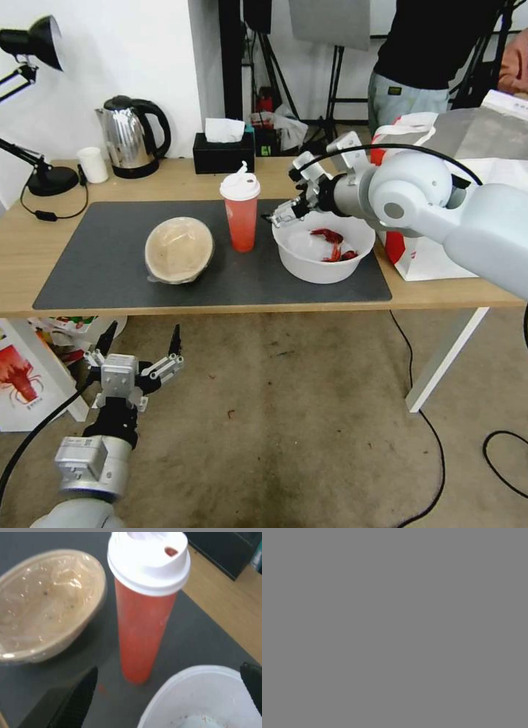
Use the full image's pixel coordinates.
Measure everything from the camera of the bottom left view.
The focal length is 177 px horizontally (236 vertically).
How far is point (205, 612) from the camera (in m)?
0.43
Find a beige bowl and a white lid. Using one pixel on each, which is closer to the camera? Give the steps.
Beige bowl: at (33, 607), depth ≈ 31.7 cm
White lid: at (150, 561), depth ≈ 16.4 cm
Comparison: 16.4 < 31.7
Answer: white lid
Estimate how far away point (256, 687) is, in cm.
10.5
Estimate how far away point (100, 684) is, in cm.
30.6
